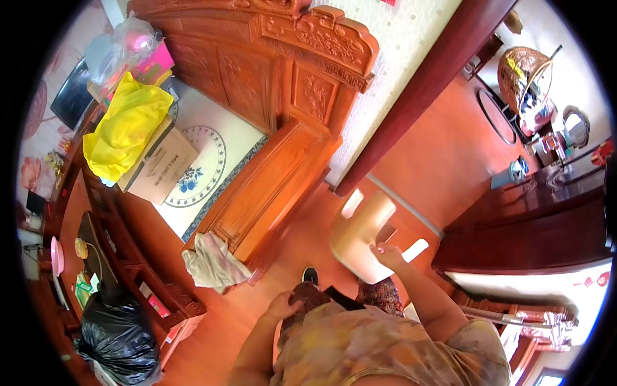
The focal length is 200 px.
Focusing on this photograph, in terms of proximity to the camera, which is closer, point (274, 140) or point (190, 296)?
point (274, 140)

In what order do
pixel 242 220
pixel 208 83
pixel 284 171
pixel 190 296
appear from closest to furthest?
1. pixel 242 220
2. pixel 284 171
3. pixel 208 83
4. pixel 190 296

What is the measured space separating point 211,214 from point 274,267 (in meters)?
0.76

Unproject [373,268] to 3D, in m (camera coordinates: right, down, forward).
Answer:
(0.166, 0.207, 0.567)

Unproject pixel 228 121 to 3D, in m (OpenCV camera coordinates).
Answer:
(-0.540, -0.475, 1.032)

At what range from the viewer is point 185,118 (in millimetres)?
1088

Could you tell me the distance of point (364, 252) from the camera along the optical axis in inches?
21.69

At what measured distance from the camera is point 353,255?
560 mm

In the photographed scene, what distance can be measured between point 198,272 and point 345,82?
61.9 centimetres

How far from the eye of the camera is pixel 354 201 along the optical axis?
2.632 ft

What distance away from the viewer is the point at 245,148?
109.2 centimetres

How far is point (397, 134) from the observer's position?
0.53 meters

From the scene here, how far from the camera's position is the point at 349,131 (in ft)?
2.27

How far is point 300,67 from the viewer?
42.2 centimetres

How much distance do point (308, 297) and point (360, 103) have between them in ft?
2.05

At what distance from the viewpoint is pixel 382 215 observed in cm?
52.5

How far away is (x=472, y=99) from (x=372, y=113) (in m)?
2.58

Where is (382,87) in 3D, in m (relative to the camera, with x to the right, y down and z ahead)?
(0.166, -0.294, 0.435)

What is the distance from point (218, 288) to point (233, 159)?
0.96 m

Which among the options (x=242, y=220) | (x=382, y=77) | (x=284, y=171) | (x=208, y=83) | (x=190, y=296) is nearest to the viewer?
(x=382, y=77)

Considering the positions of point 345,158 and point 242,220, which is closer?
point 242,220

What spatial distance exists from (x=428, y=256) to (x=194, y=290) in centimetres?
166.5

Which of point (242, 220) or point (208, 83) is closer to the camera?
point (242, 220)
